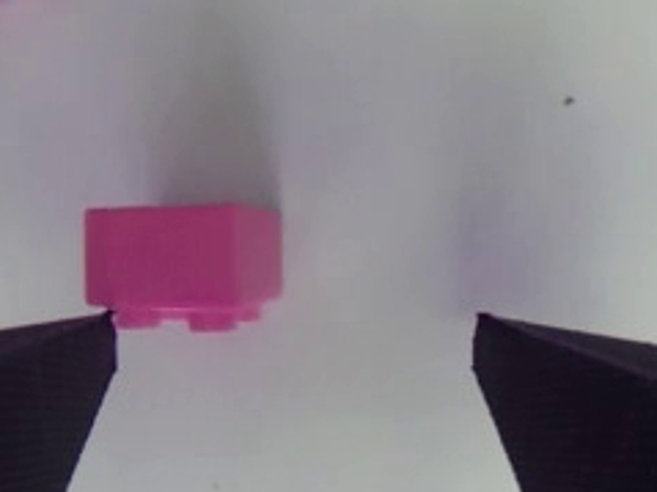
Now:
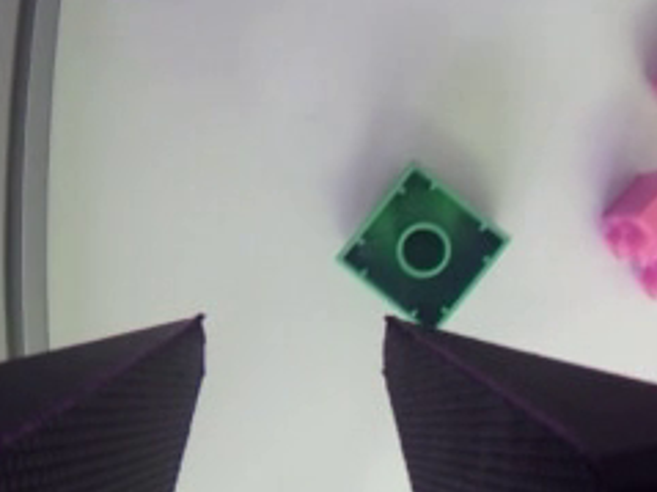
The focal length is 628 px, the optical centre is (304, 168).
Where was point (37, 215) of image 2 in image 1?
out of view
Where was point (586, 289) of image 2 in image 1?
hidden
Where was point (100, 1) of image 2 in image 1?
out of view
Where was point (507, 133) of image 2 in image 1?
[13, 99]
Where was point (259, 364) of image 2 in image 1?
out of view
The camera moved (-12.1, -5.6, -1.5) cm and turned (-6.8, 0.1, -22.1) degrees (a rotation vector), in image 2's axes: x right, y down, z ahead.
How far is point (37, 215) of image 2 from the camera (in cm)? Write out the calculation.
Match in image 1: out of view, so can't triangulate
Depth by eye: about 18.8 cm
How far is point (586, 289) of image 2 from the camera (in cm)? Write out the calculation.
Match in image 1: hidden, so can't triangulate
Depth by eye: about 16.2 cm
